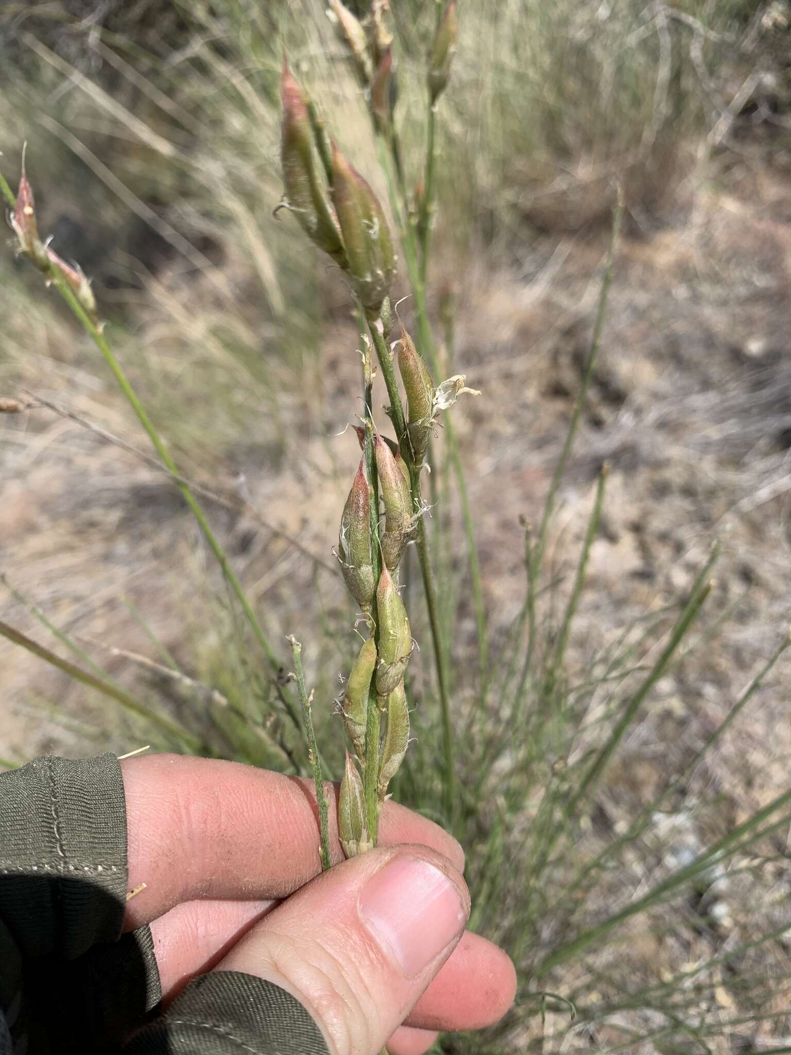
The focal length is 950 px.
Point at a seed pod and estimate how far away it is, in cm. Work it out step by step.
Pixel: (306, 172)
Edges: (282, 60), (342, 267)
Size in pixels = sqrt((342 - 282)^2 + (267 - 60)^2) = 216 px
Real size ≈ 2.6 cm
Depth = focal length * real size / size in pixels = 950 * 2.6 / 216 = 11.4 cm
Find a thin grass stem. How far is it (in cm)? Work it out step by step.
Pixel: (311, 752)
Edges: (292, 634), (326, 870)
Size in pixels = sqrt((326 - 292)^2 + (870 - 634)^2) = 238 px
Real size ≈ 3.7 cm
Depth = focal length * real size / size in pixels = 950 * 3.7 / 238 = 14.8 cm
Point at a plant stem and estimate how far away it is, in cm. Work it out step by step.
Pixel: (375, 615)
Edges: (362, 311), (375, 843)
Size in pixels = sqrt((375 - 362)^2 + (843 - 311)^2) = 532 px
Real size ≈ 8.5 cm
Depth = focal length * real size / size in pixels = 950 * 8.5 / 532 = 15.2 cm
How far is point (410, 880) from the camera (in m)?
0.183
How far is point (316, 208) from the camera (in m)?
0.119
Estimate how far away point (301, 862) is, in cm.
20.9
